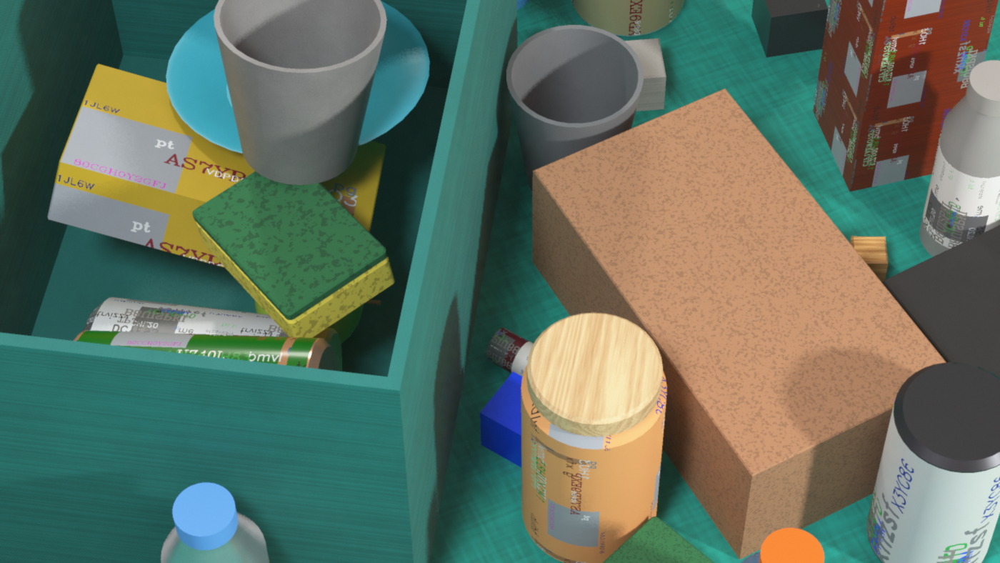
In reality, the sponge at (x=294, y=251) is 67 mm wide.
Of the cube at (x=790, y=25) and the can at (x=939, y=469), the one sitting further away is the cube.
